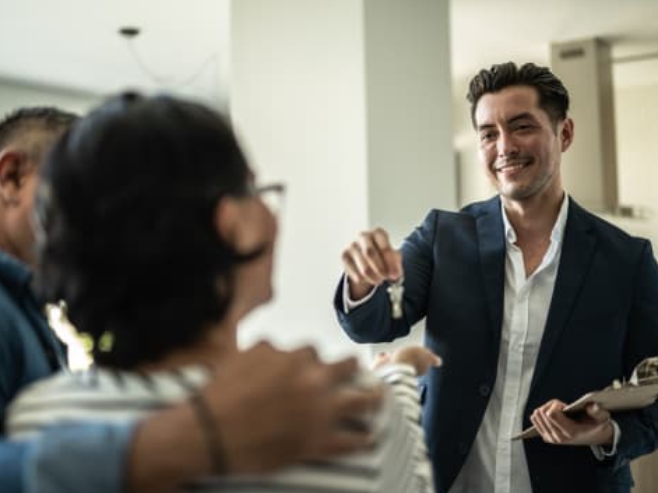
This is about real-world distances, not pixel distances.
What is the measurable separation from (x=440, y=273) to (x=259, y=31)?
2.04m

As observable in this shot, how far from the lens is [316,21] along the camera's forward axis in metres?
3.29

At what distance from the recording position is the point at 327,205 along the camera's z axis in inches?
128

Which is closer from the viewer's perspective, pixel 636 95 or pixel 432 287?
pixel 432 287

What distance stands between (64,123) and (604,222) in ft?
3.78

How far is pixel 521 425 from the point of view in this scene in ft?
5.10

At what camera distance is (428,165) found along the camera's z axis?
139 inches

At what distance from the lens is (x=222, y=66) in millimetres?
5719

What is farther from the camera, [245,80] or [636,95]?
[636,95]

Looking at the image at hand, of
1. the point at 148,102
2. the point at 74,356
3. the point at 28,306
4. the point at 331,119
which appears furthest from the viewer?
the point at 331,119

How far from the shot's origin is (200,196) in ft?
2.20

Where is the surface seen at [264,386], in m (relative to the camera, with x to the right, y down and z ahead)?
(-0.05, 0.11, 0.62)

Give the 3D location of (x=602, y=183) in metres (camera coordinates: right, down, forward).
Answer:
(1.70, -0.39, 5.00)

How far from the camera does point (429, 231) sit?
68.5 inches

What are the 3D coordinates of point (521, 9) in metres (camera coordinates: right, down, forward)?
(1.03, -1.27, 4.32)

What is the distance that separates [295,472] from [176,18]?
4162 mm

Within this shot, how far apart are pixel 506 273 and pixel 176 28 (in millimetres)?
3502

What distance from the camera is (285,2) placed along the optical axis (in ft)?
11.0

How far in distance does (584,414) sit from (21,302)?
3.21 ft

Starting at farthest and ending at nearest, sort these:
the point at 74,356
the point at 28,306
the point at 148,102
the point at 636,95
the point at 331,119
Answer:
the point at 636,95 > the point at 331,119 > the point at 74,356 > the point at 28,306 > the point at 148,102

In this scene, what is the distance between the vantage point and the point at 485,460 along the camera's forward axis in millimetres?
1569

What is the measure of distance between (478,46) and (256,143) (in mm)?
2283

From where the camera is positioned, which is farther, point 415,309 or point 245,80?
point 245,80
